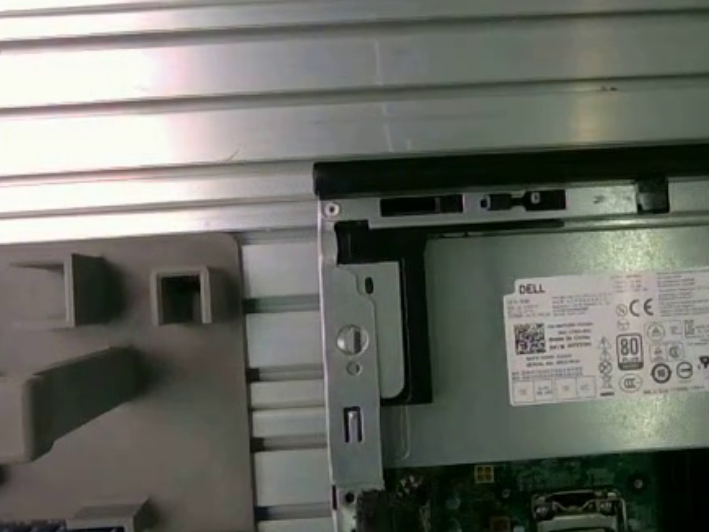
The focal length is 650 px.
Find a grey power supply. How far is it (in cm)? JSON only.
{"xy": [579, 340], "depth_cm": 21.7}
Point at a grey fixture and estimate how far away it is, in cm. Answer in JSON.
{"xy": [43, 407], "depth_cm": 23.7}
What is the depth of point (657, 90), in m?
0.379
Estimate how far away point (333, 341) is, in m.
0.203
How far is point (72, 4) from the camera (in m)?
0.376
